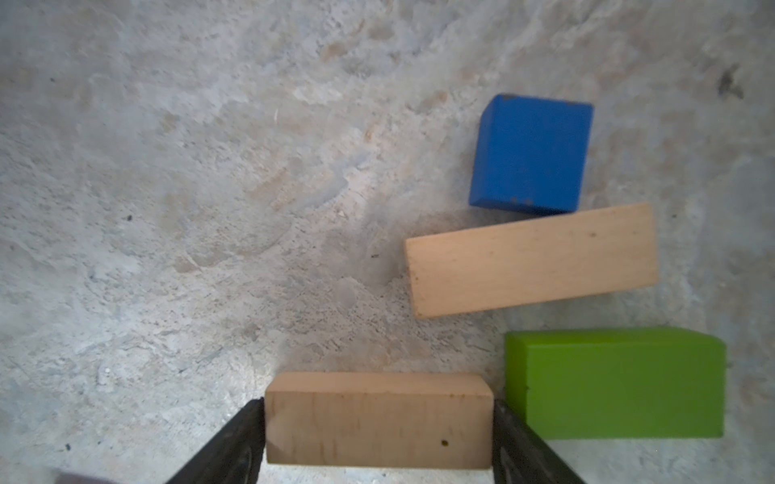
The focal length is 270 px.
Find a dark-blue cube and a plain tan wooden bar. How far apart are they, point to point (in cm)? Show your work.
Dark-blue cube: pixel (534, 133), depth ≈ 8.4 cm
Plain tan wooden bar: pixel (587, 253), depth ≈ 8.7 cm
Offset in the image plane ≈ 3.9 cm
Depth offset = 8.7 − 8.4 = 0.3 cm
Distance = √(offset in the image plane² + depth offset²) = √(3.9² + 0.3²) = 3.9 cm
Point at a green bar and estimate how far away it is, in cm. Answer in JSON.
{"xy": [593, 384], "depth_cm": 8.8}
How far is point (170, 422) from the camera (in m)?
0.11
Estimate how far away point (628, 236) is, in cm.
8.6
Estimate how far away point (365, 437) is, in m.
0.09
